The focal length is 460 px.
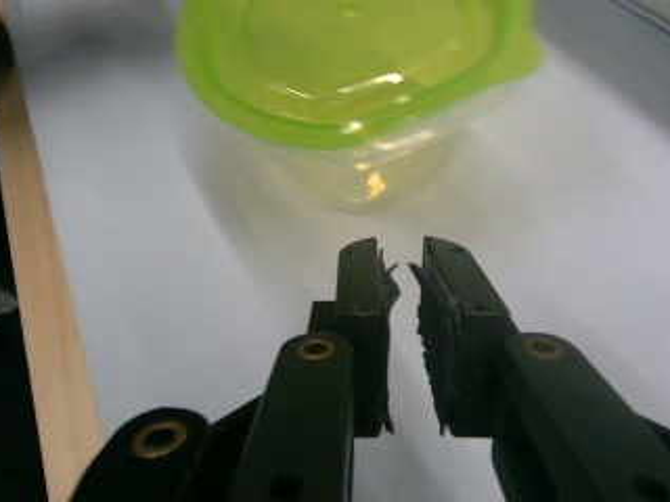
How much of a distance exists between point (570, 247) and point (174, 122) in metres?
0.184

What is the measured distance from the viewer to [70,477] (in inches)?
6.11

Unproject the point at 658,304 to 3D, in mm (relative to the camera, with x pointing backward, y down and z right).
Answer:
(-138, 17, 103)

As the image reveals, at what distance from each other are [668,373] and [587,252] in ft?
0.146

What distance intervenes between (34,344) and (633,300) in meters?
0.218

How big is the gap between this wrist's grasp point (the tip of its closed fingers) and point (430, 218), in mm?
67

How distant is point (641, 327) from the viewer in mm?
136

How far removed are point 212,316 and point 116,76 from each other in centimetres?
15.4

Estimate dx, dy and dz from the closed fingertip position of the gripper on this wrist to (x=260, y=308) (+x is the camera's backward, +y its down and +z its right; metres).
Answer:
(-0.057, 0.013, -0.042)

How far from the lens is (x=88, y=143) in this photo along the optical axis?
0.225 metres

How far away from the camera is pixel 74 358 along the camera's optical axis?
0.176 m

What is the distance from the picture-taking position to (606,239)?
0.152 m

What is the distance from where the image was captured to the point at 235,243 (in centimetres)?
18.3

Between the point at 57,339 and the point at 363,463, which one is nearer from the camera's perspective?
the point at 363,463

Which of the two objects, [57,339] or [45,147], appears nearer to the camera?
[57,339]

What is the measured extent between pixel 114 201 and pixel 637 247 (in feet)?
0.686

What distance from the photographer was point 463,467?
0.131m

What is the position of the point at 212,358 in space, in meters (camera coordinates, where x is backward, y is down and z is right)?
(-0.164, 0.038, -0.043)

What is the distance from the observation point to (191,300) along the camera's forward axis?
175 millimetres

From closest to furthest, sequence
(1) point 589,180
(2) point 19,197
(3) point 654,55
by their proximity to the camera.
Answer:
1. (1) point 589,180
2. (3) point 654,55
3. (2) point 19,197

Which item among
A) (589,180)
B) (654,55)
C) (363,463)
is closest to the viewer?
(363,463)

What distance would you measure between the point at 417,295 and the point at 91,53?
0.228 meters

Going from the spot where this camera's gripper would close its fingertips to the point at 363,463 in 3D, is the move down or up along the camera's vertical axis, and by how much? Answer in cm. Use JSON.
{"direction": "down", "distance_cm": 5.6}

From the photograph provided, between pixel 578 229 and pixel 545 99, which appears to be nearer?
pixel 578 229

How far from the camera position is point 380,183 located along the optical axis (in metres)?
0.184

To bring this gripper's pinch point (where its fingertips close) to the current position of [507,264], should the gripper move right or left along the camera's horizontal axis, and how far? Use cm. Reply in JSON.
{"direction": "right", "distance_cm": 4.5}

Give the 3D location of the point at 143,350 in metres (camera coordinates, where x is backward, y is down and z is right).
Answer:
(-0.170, 0.036, -0.070)
